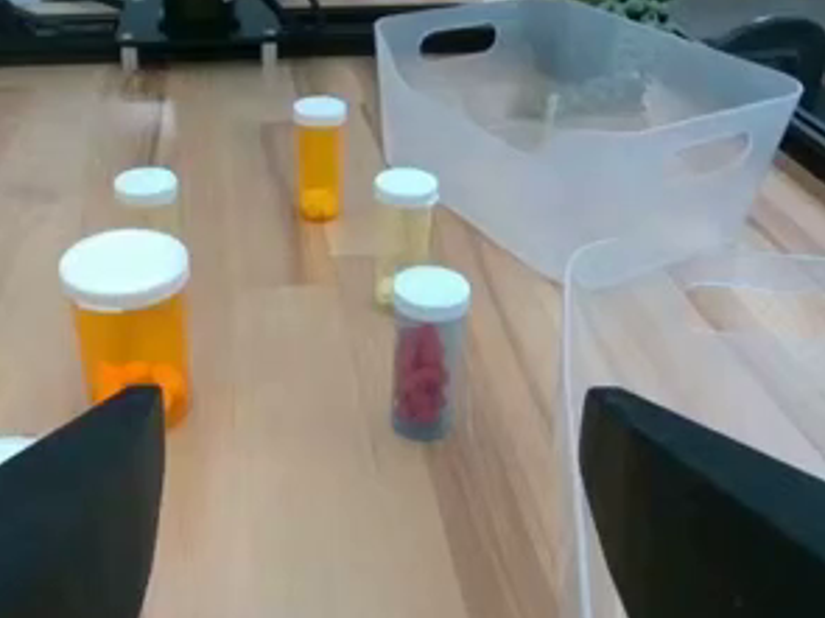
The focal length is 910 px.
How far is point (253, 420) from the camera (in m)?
0.344
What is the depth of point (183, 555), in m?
0.288
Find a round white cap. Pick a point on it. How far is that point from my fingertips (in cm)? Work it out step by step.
Where the fingertips would meet: at (389, 418), depth ≈ 10.9 cm
Round white cap: at (432, 292), depth ≈ 30.9 cm
Forward = object depth − fingertip depth = 30.9 − 10.9 = 20.0 cm
Right of the fingertips ≈ 3.4 cm
Down from the fingertips ≈ -0.9 cm
Distance = √(forward² + right² + down²) = √(20.0² + 3.4² + (-0.9)²) = 20.3 cm
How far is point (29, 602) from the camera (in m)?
0.066
